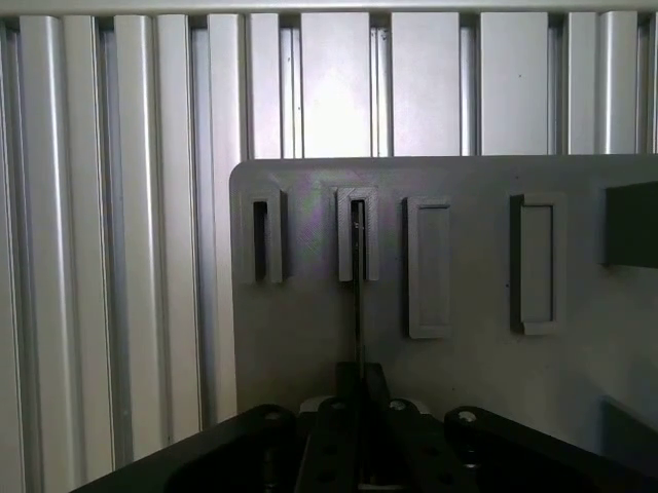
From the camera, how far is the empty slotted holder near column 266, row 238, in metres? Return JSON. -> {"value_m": 0.157}
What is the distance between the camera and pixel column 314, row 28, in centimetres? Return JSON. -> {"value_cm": 17.6}
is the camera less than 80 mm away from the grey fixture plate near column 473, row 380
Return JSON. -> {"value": false}
